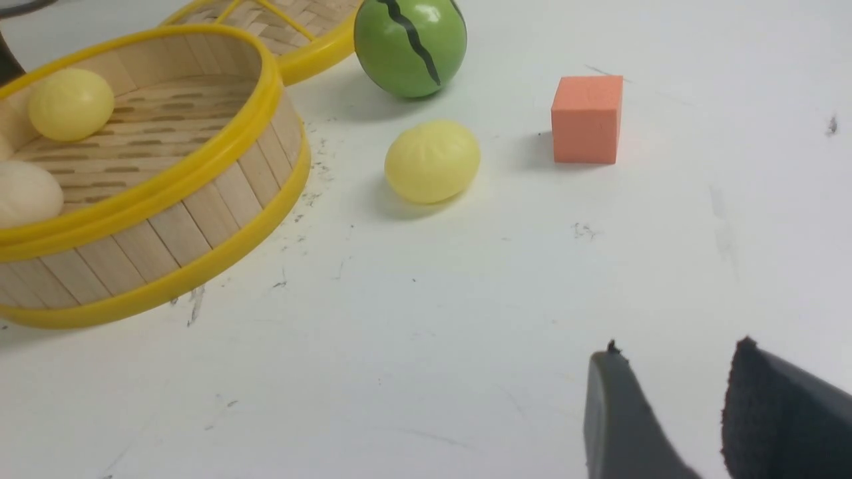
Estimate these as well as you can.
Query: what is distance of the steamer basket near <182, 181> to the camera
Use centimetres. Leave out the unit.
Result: 29.5
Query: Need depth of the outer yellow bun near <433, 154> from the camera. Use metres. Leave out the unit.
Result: 0.310
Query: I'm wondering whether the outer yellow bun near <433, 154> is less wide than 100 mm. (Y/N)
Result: Y
